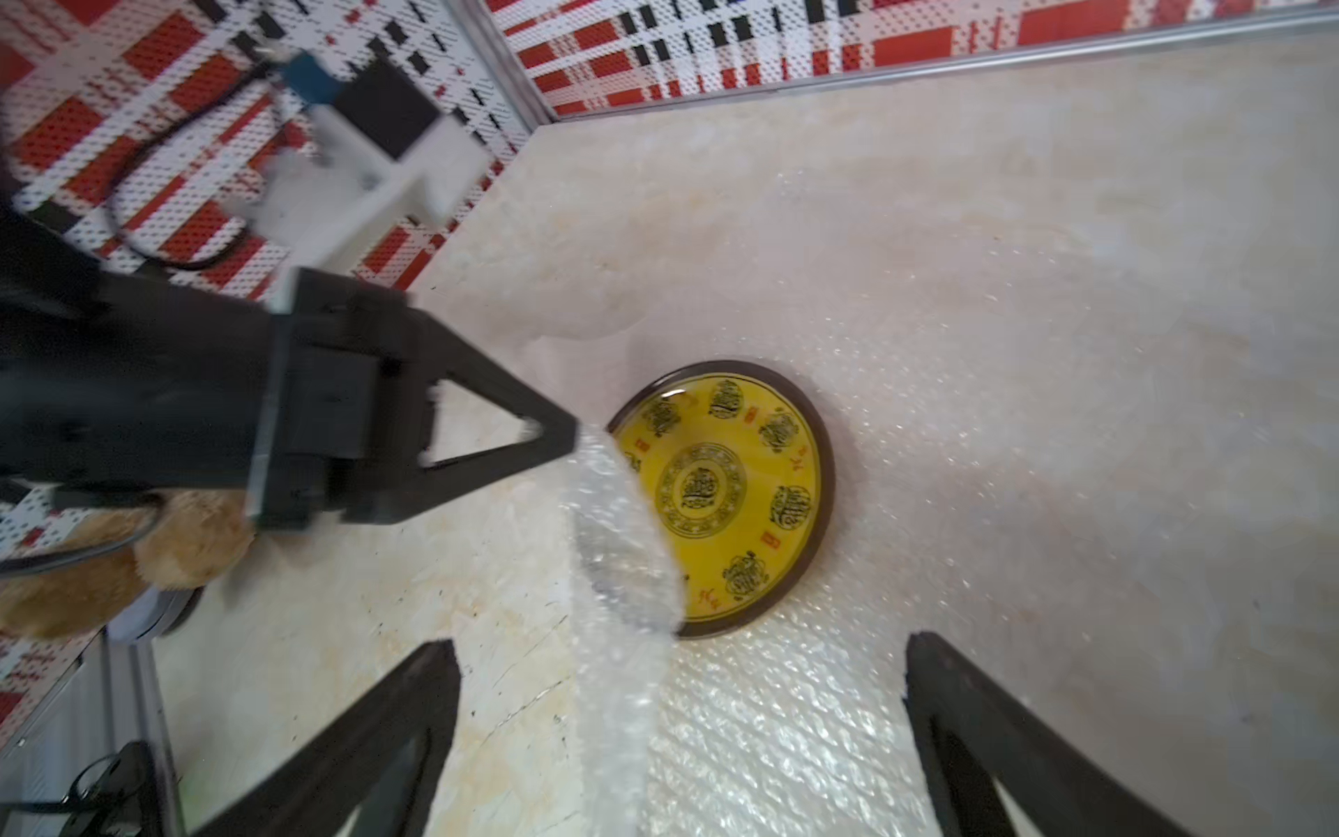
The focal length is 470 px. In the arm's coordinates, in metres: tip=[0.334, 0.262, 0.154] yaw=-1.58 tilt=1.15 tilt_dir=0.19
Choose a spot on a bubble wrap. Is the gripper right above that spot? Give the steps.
Bubble wrap: at (768, 731)
Where the gripper would land: (809, 741)
Gap right in the image ≈ -0.018 m
Gap up in the image ≈ 0.004 m
Image right, in the arm's axes = (cos(yaw), sin(yaw)) = (cos(-1.58), sin(-1.58)) = (-0.009, -1.000)
Image up, in the arm's axes = (-sin(yaw), cos(yaw)) = (1.000, -0.009)
Move = gap right × image right + gap up × image up = -0.018 × (-0.009, -1.000) + 0.004 × (1.000, -0.009) = (0.004, 0.018) m
Target = tip + move = (0.334, 0.262) + (0.004, 0.018) = (0.338, 0.280) m
Distance to move = √(0.004² + 0.018²) = 0.018 m
Lined up (within 0.02 m)? 0.018 < 0.02, so yes
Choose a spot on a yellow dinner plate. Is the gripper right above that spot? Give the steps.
Yellow dinner plate: at (731, 499)
Where the gripper would land: (809, 741)
Gap right in the image ≈ -0.023 m
Gap up in the image ≈ 0.107 m
Image right, in the arm's axes = (cos(yaw), sin(yaw)) = (cos(-1.58), sin(-1.58)) = (-0.009, -1.000)
Image up, in the arm's axes = (-sin(yaw), cos(yaw)) = (1.000, -0.009)
Move = gap right × image right + gap up × image up = -0.023 × (-0.009, -1.000) + 0.107 × (1.000, -0.009) = (0.107, 0.022) m
Target = tip + move = (0.334, 0.262) + (0.107, 0.022) = (0.441, 0.284) m
Distance to move = √(0.107² + 0.022²) = 0.109 m
Lined up (within 0.02 m)? 0.109 ≥ 0.02, so no
